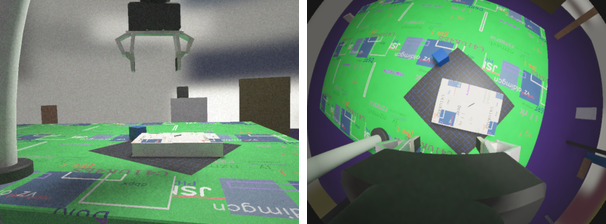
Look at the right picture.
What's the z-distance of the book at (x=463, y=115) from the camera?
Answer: 315 mm.
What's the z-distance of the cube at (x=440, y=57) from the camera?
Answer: 302 mm.
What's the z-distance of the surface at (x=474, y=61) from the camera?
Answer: 344 mm.
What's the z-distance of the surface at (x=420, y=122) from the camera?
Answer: 344 mm.
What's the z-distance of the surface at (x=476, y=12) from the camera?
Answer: 340 mm.
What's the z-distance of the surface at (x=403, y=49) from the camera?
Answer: 338 mm.
